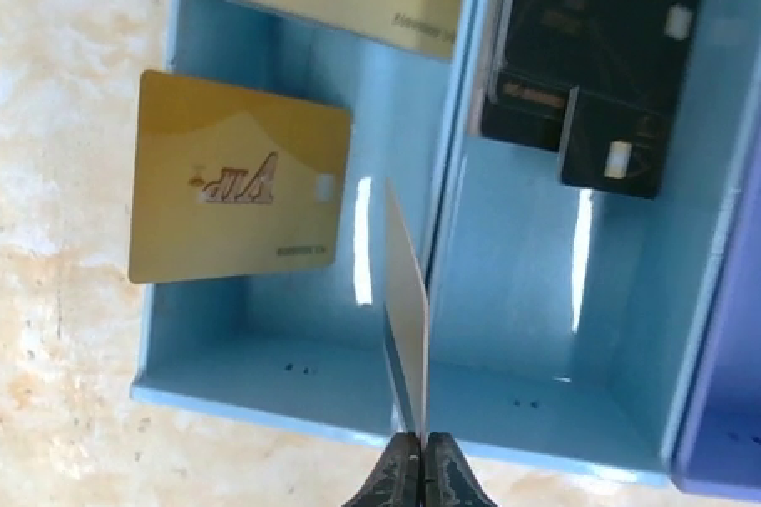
**If the gold card at <238, 166> is to end up where the black card at <612, 133> is now, must it go right or left in the camera view?
A: right
B: left**
A

**Sliding the black card at <612, 133> straight sideways in the image until it meets the gold card at <238, 166>, which direction would it travel: right or left?
A: right
B: left**
B

